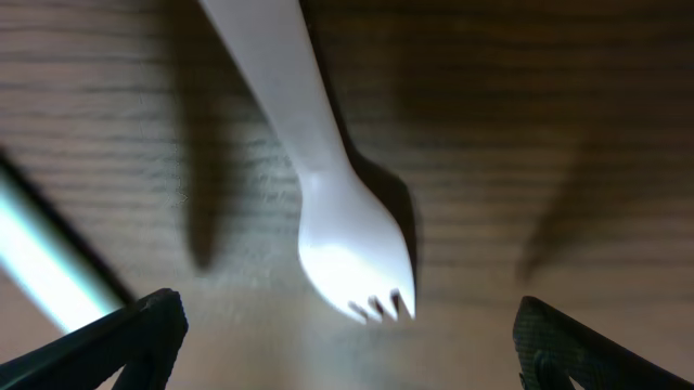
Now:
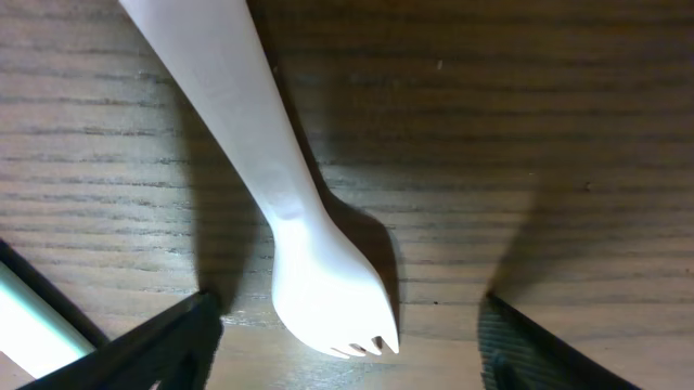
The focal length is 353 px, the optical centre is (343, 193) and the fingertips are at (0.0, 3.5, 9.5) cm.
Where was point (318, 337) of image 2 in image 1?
[339, 291]
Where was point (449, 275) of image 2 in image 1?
[473, 237]
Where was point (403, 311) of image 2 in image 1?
[421, 274]
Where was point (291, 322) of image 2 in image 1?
[315, 273]
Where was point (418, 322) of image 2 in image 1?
[436, 285]
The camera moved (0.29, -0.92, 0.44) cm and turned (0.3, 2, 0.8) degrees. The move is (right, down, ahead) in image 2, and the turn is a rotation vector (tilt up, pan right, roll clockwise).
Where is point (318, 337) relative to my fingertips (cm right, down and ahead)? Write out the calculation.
Match in image 1: (339, 291)
Lens distortion: small
Without the rotation = (339, 291) rotated by (-0.3, -2, -0.8) degrees = (328, 293)
Shift in y = 293 − 337 = -44 px
Pixels from centre = 293 − 193 = 100 px
Depth = (focal length × move down − pixels from centre × move ahead) / shift = (353 × (-0.92) − 100 × 0.44) / (-44) = (-324.76 − 44) / (-44) = -368.76 / (-44) = 8.4 cm
Right of the camera = (x − centre x) × depth / focal length = (318 − 343) × 8.4 / 353 = -0.6 cm
Down from the camera = (y − centre y) × depth / focal length = (337 − 193) × 8.4 / 353 = 3.4 cm
From the fingertips = (right, down, depth) − fingertips = (-0.6, 3.4, 8.4) − (0.0, 3.5, 9.5) = (-0.6, -0.1, -1.1) cm
Would closing now pinch that exact spot? yes
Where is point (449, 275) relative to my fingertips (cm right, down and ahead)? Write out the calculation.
Match in image 1: (473, 237)
Lens distortion: small
Without the rotation = (473, 237) rotated by (-0.3, -2, -0.8) degrees = (460, 237)
Shift in y = 237 − 275 = -38 px
Pixels from centre = 237 − 193 = 44 px
Depth = (focal length × move down − pixels from centre × move ahead) / shift = (353 × (-0.92) − 44 × 0.44) / (-38) = (-324.76 − 19.36) / (-38) = -344.12 / (-38) = 9.1 cm
Right of the camera = (x − centre x) × depth / focal length = (449 − 343) × 9.1 / 353 = 2.7 cm
Down from the camera = (y − centre y) × depth / focal length = (275 − 193) × 9.1 / 353 = 2.1 cm
From the fingertips = (right, down, depth) − fingertips = (2.7, 2.1, 9.1) − (0.0, 3.5, 9.5) = (2.7, -1.4, -0.4) cm
Would closing now pinch that exact spot? maybe
